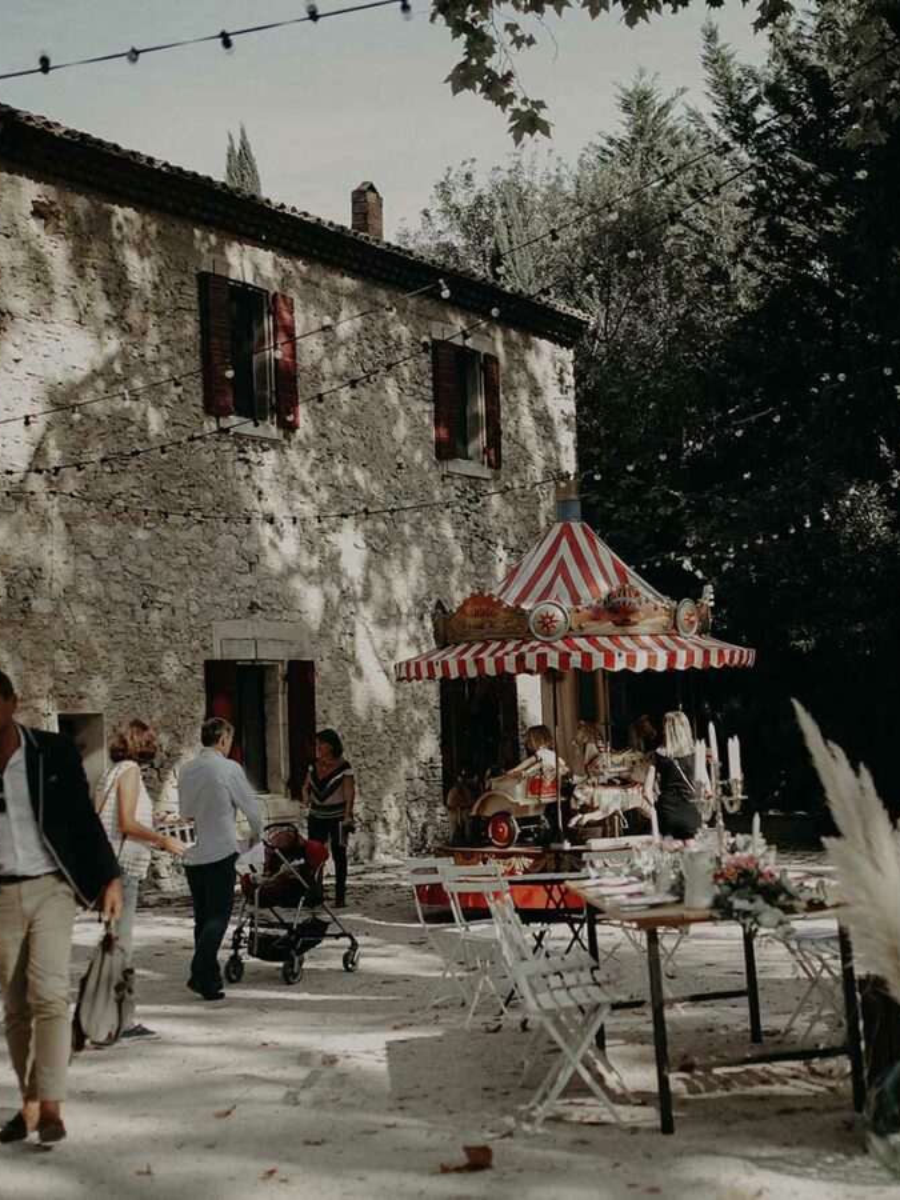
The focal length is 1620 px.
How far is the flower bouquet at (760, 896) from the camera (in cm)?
570.3
